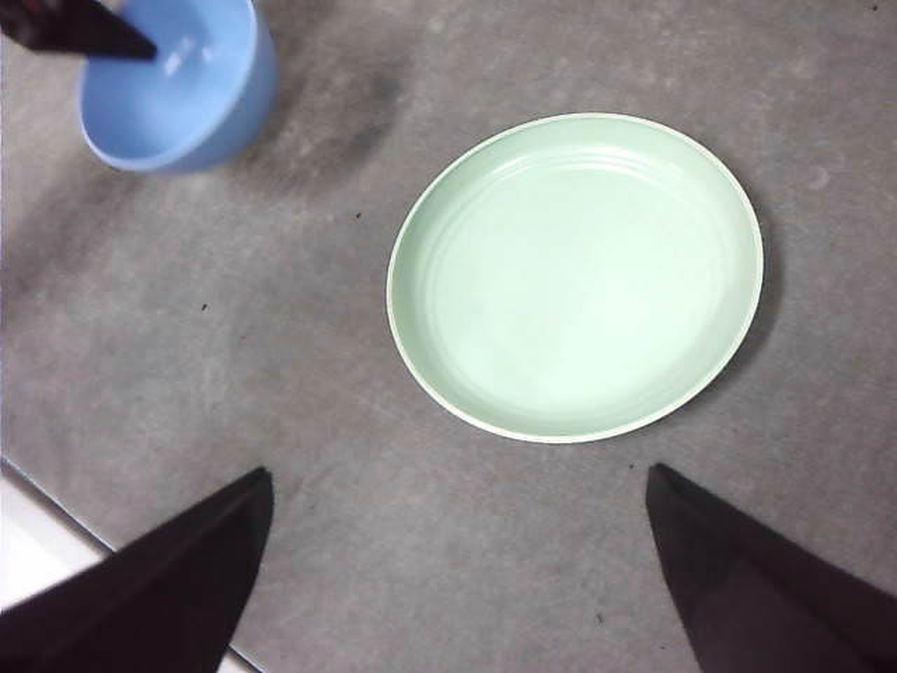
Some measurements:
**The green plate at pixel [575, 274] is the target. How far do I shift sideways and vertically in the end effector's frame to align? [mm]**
65 millimetres to the right, 26 millimetres down

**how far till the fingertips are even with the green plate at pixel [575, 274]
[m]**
0.244 metres

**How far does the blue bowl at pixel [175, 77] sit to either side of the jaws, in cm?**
20.3 centimetres to the left

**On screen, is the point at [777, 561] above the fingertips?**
no

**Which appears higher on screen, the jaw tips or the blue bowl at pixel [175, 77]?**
the blue bowl at pixel [175, 77]

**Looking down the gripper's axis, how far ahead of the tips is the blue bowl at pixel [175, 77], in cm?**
38.7 centimetres

